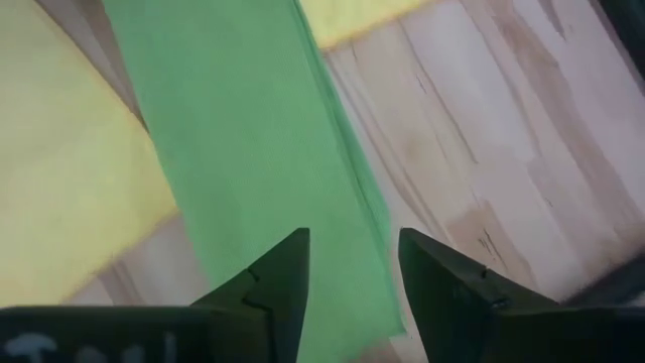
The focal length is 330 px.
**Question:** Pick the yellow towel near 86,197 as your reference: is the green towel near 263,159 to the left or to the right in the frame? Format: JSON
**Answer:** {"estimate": "right"}

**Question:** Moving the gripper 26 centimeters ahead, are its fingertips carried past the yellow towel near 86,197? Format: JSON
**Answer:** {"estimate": true}

